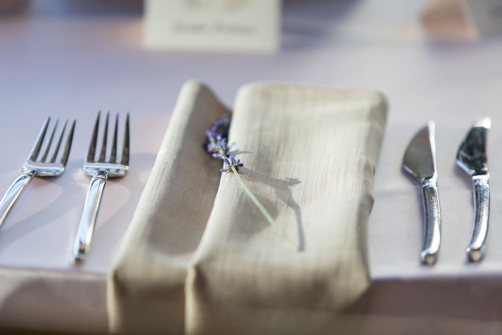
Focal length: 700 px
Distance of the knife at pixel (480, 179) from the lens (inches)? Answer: 15.8
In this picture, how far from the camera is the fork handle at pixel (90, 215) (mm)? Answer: 369
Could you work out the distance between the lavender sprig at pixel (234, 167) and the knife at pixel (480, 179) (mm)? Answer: 142
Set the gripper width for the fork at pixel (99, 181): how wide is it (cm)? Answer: 2.3
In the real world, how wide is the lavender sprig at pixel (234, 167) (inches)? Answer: 0.5
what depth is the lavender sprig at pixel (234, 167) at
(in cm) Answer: 37.9
